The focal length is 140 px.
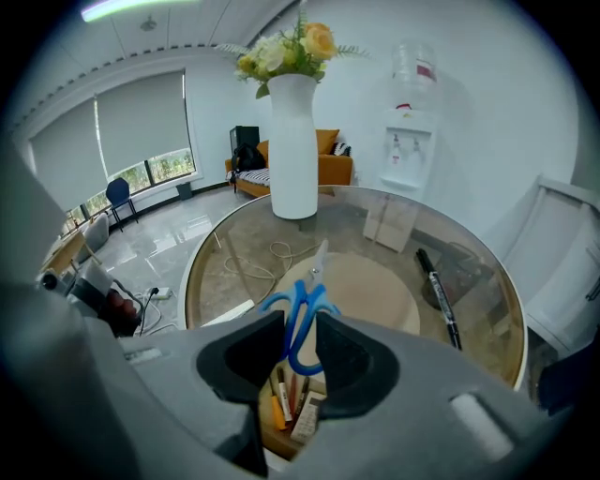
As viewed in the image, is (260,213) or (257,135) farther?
(257,135)

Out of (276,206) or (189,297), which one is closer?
(189,297)

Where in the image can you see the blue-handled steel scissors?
(298, 308)

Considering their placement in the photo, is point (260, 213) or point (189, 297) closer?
point (189, 297)

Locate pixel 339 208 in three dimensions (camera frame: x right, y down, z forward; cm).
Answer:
(8.5, -7.2, 30.2)

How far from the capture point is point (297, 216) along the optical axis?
0.262m

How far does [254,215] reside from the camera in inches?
10.97

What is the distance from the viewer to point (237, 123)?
2.209m

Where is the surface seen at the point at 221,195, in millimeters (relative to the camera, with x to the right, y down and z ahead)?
(-1348, -773, 2140)

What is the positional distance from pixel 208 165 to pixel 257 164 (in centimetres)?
162.9

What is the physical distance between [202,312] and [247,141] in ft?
9.011

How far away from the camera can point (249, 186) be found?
4.504 ft

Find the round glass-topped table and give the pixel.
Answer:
(487, 308)

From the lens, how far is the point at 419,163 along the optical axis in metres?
0.561

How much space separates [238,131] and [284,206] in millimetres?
2593

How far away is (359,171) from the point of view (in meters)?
1.128

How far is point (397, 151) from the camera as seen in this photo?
61.6 cm

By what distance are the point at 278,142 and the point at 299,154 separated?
0.038 m

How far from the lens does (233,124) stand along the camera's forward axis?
218.6 cm
